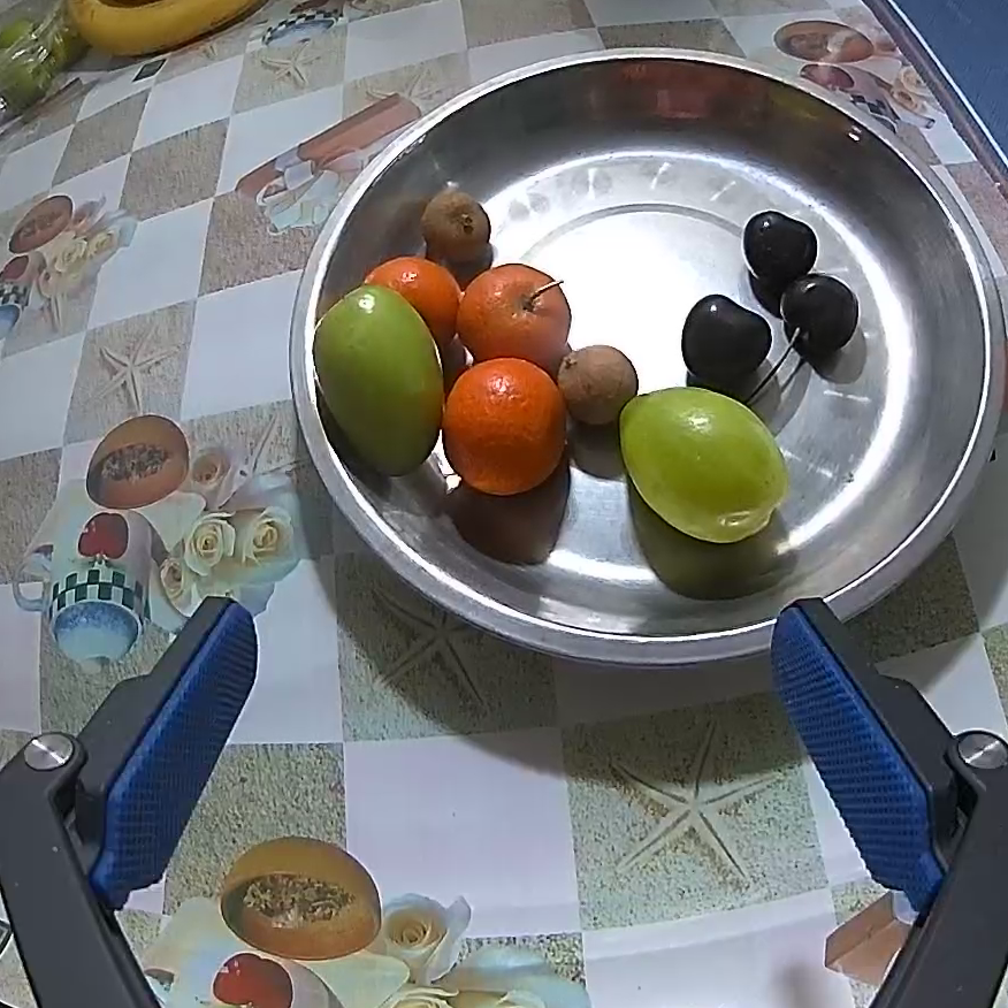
1. Identify whichever of the small tan round fruit near (x=598, y=378) and the green fruit near (x=700, y=456) lies farther from the camera.
The small tan round fruit.
2. From this photo, how wide is the small tan round fruit near (x=598, y=378) in inches?
0.9 in.
3. how far away is the steel bowl near (x=617, y=170) from the camera in this shot
Give it in inches.
10.6 in.
